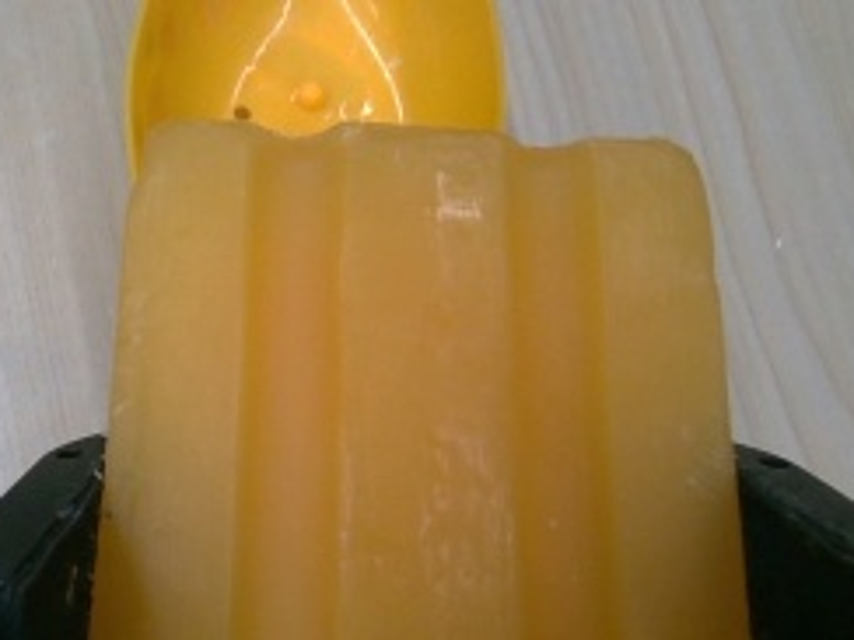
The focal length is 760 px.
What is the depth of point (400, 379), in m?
0.079
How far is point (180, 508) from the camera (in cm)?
7.7
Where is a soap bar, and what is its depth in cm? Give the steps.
Pixel: (421, 627)
Endpoints: (110, 480), (733, 480)
Span in pixels = 733 - 110 = 623 px
True span ≈ 6.5 cm
Distance from the camera = focal length · true span / span in pixels = 760 · 6.5 / 623 = 7.9 cm
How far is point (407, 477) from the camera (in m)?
0.077
